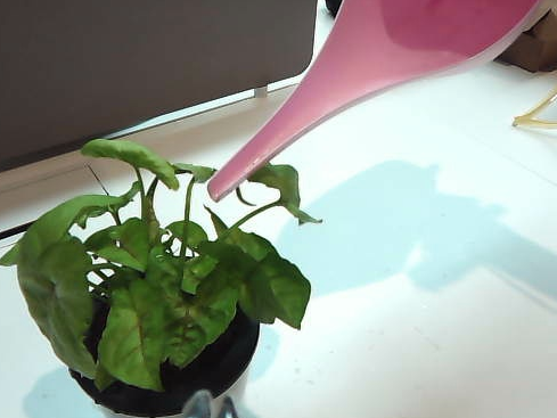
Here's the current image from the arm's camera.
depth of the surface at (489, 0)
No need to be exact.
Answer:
15 in
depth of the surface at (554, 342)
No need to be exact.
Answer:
21 in
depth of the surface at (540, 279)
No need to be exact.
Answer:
23 in
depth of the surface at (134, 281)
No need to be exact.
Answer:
11 in
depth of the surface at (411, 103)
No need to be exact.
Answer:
35 in
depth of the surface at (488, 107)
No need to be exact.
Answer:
35 in
